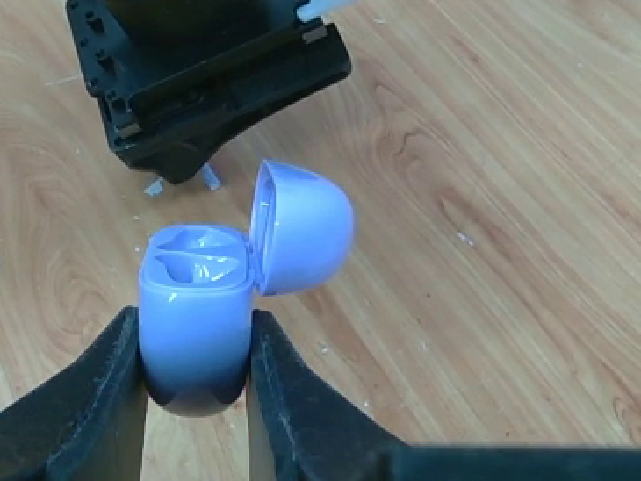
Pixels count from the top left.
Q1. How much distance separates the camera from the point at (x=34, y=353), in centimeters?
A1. 29 cm

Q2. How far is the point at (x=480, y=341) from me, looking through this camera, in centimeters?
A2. 33 cm

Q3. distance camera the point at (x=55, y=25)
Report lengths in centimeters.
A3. 40 cm

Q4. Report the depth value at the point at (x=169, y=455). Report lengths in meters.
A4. 0.27 m

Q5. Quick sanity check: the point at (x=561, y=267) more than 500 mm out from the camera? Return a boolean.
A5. False

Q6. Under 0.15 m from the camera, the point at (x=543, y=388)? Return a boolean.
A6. False

